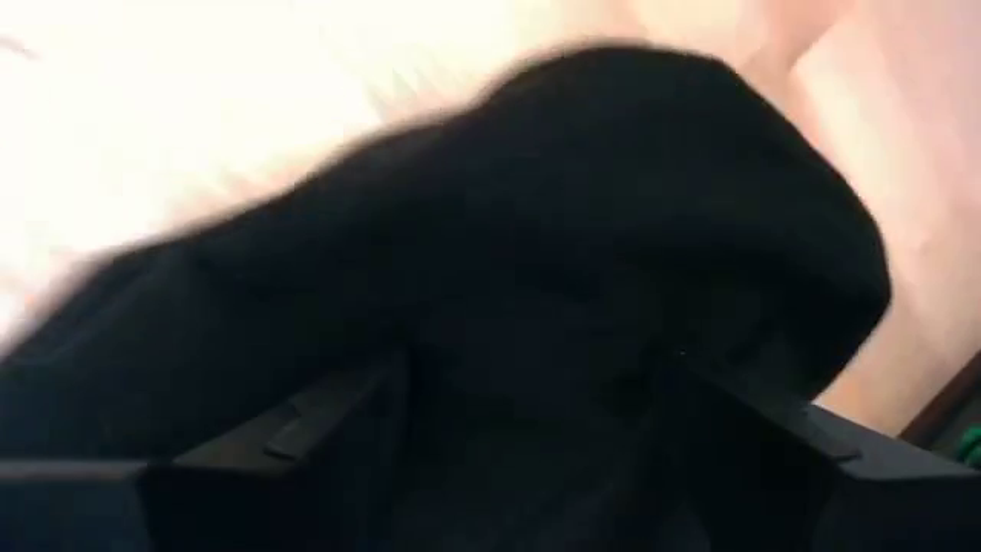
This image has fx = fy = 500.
The gap from the gripper tips to the black garment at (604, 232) is around 57 mm.
